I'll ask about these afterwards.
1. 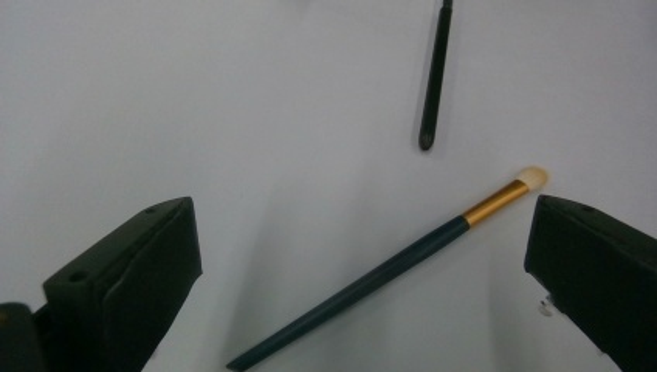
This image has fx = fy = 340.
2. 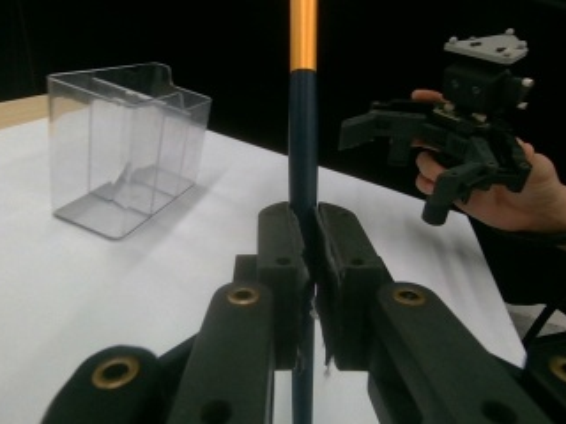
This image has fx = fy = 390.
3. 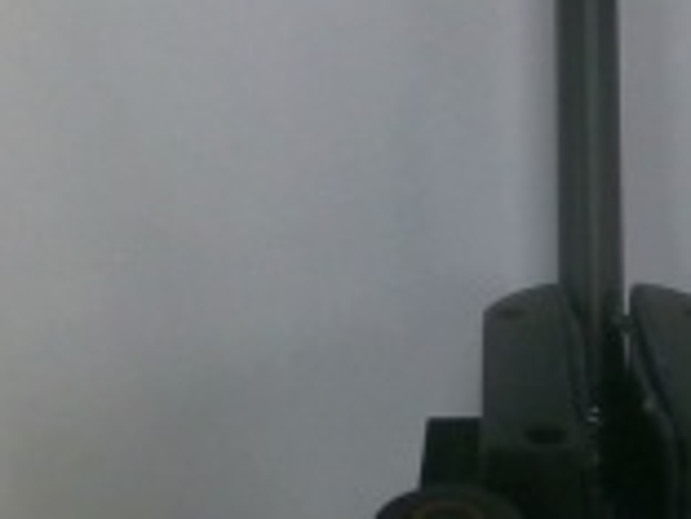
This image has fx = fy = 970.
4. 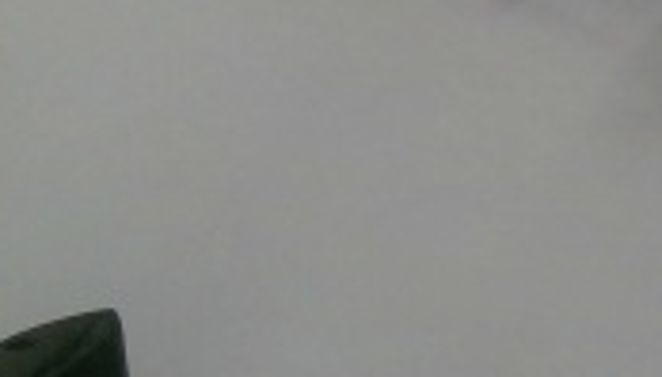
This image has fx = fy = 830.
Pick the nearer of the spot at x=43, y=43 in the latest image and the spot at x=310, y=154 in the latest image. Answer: spot at x=310, y=154 in the latest image
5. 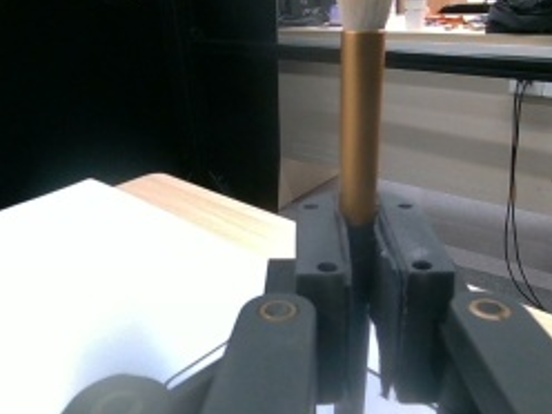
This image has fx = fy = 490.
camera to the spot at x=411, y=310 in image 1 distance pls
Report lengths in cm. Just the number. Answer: 13.3
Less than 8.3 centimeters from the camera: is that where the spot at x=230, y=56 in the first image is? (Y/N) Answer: N
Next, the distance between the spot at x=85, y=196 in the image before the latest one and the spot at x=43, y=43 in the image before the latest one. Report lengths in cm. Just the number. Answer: 9.1
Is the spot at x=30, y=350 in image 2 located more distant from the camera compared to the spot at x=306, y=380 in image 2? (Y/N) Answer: Y
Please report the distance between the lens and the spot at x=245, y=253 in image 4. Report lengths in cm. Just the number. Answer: 23.0
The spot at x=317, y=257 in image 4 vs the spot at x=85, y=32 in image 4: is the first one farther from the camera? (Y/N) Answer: N
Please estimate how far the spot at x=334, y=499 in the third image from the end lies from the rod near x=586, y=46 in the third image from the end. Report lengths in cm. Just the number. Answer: 6.1
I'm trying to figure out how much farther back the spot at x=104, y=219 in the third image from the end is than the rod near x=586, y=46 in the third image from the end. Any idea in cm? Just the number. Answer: 2.7
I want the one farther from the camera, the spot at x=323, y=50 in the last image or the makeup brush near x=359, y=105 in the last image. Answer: spot at x=323, y=50 in the last image
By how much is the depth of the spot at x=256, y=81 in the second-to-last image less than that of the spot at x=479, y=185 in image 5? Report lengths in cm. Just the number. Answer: 114.3
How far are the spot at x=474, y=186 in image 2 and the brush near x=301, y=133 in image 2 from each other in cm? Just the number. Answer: 21.1
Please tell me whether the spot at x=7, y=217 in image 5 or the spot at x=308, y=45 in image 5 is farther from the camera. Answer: spot at x=308, y=45 in image 5
